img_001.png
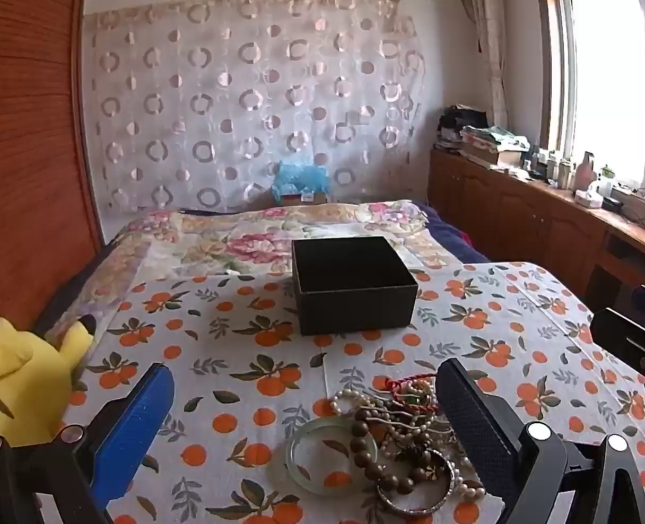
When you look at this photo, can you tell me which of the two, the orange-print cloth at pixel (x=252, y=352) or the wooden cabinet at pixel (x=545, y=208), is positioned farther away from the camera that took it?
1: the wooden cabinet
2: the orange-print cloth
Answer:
1
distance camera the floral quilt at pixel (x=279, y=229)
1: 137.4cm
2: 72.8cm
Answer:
1
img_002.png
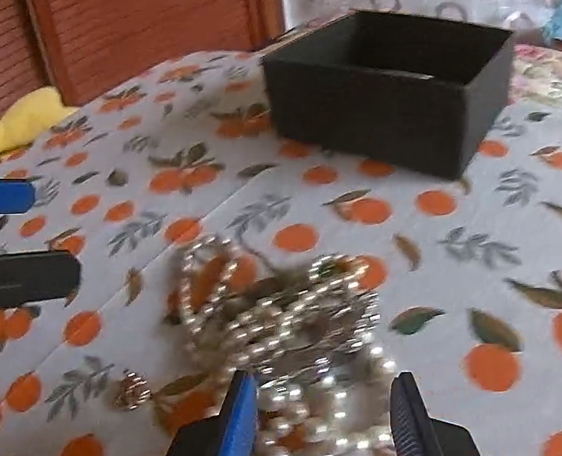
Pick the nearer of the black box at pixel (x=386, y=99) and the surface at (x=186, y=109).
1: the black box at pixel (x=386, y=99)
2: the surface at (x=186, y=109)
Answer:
1
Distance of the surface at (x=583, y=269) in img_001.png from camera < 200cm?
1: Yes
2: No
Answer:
1
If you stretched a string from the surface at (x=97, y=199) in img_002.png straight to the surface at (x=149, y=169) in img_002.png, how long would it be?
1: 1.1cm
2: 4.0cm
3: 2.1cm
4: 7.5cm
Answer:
2
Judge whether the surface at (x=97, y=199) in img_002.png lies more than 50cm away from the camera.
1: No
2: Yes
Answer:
1
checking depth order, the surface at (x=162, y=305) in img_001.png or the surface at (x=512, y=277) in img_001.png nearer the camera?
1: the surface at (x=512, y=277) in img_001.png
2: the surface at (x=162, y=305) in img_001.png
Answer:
2
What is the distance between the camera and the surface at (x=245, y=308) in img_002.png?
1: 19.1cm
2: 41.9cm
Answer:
1
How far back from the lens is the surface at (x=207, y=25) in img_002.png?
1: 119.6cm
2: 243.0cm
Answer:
1
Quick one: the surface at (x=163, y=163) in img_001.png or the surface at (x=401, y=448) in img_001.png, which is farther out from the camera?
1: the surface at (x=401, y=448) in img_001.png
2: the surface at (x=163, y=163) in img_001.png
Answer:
2
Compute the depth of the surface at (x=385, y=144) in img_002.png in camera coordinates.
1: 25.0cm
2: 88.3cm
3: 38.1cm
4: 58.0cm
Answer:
1
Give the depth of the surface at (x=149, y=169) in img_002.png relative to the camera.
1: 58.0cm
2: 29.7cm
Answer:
2
